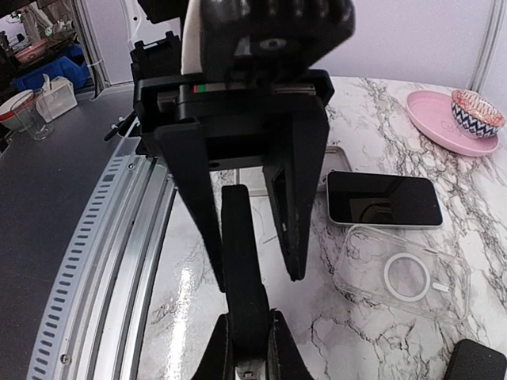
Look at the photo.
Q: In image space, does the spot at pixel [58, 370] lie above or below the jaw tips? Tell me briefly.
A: The spot at pixel [58, 370] appears below the jaw tips in the shot.
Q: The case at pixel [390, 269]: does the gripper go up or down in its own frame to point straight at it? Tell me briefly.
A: Go down.
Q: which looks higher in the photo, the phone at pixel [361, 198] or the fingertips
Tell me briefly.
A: In the photo, the phone at pixel [361, 198] appears higher than the fingertips.
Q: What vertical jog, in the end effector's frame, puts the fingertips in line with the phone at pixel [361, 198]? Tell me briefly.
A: It's 5.0 centimetres down in the gripper's frame.
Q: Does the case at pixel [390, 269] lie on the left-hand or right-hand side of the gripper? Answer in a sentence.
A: In the photo, the case at pixel [390, 269] is found to the right of the gripper.
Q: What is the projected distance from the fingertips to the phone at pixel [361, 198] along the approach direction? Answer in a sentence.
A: Measured along the approach axis, the fingertips are short of the phone at pixel [361, 198] by 19.4 centimetres.
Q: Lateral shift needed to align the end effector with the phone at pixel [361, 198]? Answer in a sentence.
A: The TCP must translate sideways to align with the phone at pixel [361, 198], by 12.9 centimetres right.
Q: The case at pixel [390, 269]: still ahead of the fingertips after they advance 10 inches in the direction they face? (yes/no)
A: No
